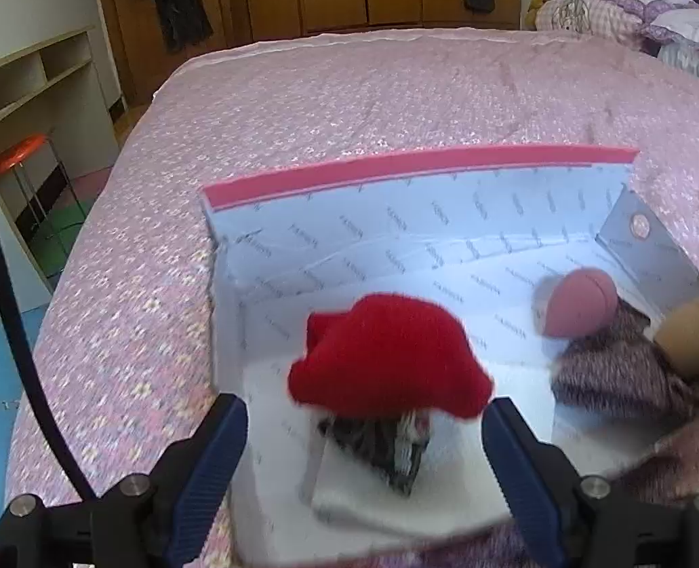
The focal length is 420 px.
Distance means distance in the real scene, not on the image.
line length point x=275, y=131 to point x=586, y=86 = 621 mm
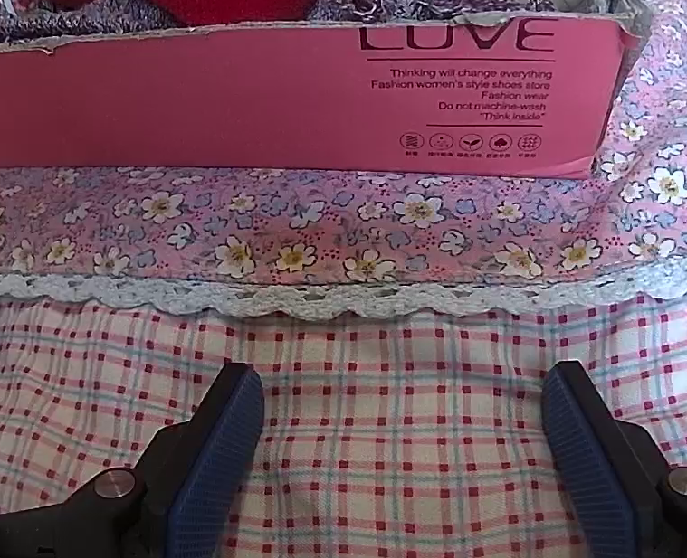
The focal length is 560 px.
line length point x=286, y=435 to point x=367, y=258 = 46 mm
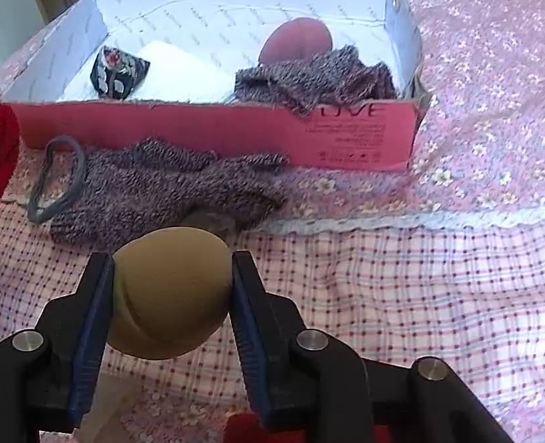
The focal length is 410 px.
line length point x=293, y=42 to point x=510, y=232 = 180 mm
